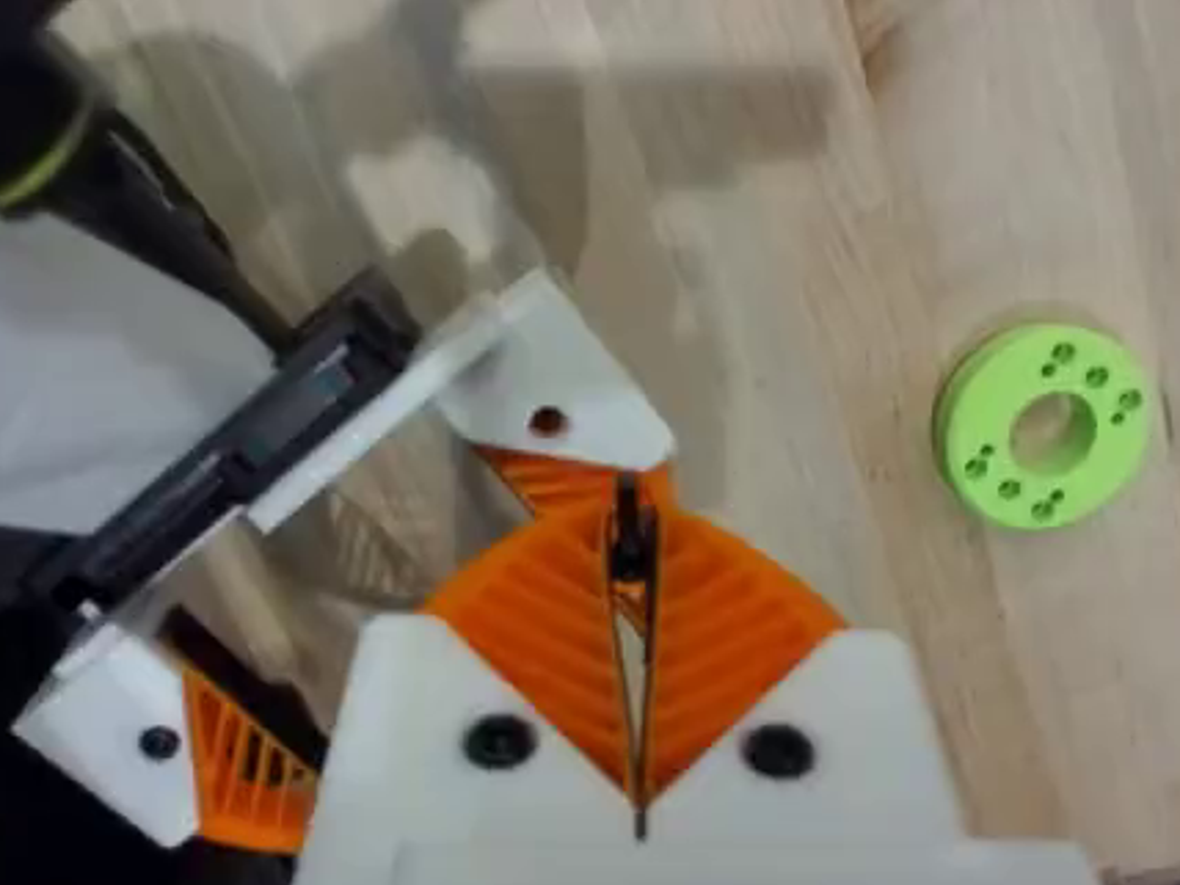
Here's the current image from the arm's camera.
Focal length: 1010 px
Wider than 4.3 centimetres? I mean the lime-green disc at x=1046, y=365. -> Yes.
